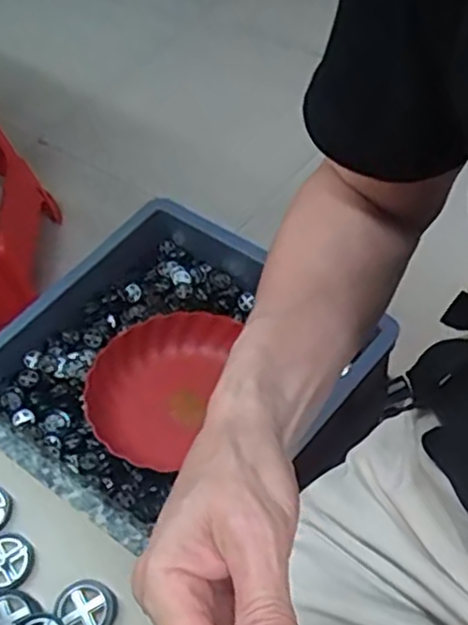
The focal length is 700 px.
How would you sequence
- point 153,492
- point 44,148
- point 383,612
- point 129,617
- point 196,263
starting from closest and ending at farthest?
point 129,617 < point 383,612 < point 153,492 < point 196,263 < point 44,148

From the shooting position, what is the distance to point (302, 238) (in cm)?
38.3

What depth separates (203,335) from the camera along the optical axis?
0.954 metres

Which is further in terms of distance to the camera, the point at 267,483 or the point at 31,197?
the point at 31,197

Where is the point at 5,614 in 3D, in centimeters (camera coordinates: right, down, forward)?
(-10.3, 13.6, 30.7)

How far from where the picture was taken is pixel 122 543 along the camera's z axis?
0.329 m

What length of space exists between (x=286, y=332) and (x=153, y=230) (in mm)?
714

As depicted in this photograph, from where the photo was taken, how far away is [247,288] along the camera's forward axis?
0.994 metres

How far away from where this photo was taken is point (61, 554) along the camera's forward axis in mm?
325

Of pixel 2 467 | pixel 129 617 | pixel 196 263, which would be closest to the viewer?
pixel 129 617

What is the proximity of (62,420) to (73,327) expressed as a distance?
135 mm

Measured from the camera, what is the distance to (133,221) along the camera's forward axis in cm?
99.9

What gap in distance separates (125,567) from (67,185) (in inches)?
58.34

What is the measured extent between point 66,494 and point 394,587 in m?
0.248

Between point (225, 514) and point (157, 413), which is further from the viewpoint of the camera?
point (157, 413)

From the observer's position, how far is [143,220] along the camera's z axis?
3.302 ft

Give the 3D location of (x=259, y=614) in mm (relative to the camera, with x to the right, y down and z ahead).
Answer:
(8, 101, 224)

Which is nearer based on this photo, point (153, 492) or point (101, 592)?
point (101, 592)

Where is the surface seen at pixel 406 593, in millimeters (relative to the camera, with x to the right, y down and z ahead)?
(119, 193, 458)

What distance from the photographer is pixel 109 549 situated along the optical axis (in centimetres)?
32.5

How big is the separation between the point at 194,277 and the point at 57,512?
67.5 centimetres

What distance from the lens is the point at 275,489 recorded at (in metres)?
0.253

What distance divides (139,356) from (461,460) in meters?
0.567
